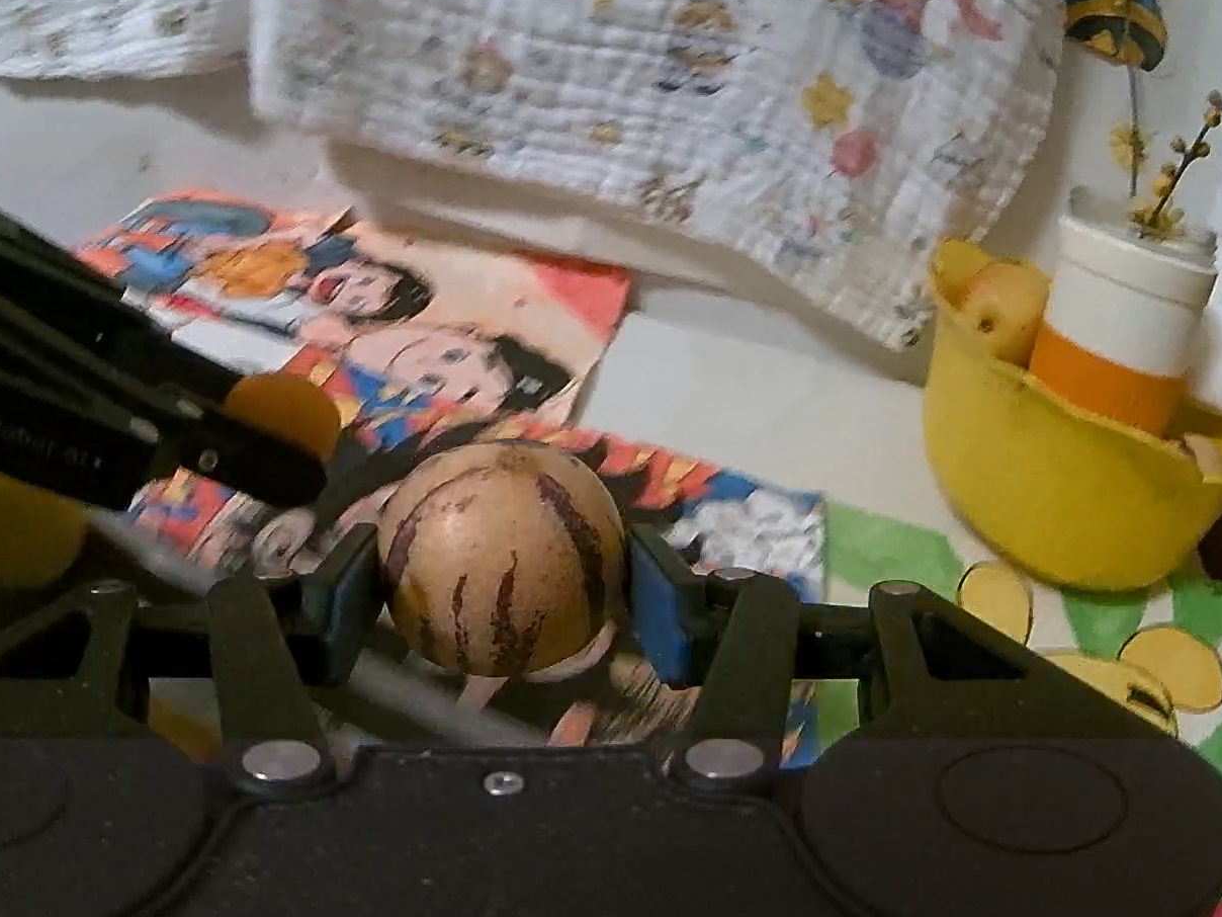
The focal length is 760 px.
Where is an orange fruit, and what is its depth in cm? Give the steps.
Pixel: (283, 412)
Opposite edges: (239, 382), (339, 434)
Size in pixels = √((339 − 239)² + (434 − 382)²) = 113 px
Real size ≈ 3.3 cm
Distance = focal length × real size / size in pixels = 760 × 3.3 / 113 = 22.2 cm
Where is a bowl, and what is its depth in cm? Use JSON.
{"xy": [1081, 503], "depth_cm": 23.4}
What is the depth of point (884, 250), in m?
0.376
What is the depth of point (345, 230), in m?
0.525
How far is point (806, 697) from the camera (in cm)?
21.4
